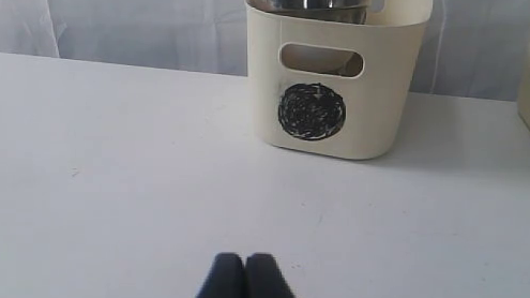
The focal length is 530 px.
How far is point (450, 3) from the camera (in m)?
0.694
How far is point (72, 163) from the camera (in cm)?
51.8
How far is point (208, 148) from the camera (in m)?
0.556
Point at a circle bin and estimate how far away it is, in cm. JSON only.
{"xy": [337, 78], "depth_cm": 48.5}
